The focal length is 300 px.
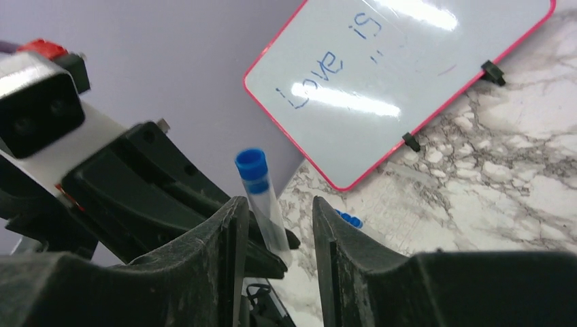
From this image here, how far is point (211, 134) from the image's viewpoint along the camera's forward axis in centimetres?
64.6

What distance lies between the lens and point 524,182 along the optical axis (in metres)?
0.355

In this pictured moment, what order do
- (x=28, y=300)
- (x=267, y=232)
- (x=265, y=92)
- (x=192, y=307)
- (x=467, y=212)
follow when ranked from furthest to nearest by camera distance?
(x=265, y=92) → (x=467, y=212) → (x=267, y=232) → (x=192, y=307) → (x=28, y=300)

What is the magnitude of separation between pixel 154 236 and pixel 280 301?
438 mm

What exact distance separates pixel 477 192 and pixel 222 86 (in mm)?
500

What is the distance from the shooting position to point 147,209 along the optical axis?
0.526 feet

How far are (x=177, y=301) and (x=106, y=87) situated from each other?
1.958 ft

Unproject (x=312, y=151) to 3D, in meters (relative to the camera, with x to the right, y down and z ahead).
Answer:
(0.042, -0.025, 0.547)

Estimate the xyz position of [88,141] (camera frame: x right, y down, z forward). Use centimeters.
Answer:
(-11.9, -1.4, 17.2)

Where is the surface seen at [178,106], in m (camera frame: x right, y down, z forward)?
(-0.227, -0.119, 0.600)

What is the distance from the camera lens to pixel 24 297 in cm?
3.1

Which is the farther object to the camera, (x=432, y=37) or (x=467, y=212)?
(x=432, y=37)

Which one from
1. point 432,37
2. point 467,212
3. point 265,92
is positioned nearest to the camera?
point 467,212

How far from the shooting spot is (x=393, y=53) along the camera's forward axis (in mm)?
477

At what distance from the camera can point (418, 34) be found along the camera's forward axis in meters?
0.461

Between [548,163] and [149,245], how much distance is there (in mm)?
430

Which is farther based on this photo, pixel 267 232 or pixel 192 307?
pixel 267 232

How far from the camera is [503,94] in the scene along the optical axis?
0.429m

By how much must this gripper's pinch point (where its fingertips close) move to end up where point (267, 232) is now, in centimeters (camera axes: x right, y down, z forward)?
(-0.6, 1.6, 0.3)

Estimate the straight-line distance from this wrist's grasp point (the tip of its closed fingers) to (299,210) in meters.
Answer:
0.489

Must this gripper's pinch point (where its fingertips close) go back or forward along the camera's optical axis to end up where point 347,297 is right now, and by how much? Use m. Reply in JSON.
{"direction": "back", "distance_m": 0.086}

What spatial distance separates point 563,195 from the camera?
322 millimetres

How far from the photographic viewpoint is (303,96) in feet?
1.768

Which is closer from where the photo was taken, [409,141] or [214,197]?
[214,197]

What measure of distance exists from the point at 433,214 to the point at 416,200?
0.037 meters

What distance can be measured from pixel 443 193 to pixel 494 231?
84 mm

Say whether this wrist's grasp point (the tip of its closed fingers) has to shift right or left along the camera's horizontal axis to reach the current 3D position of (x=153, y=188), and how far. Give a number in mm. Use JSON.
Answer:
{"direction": "left", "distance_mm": 73}
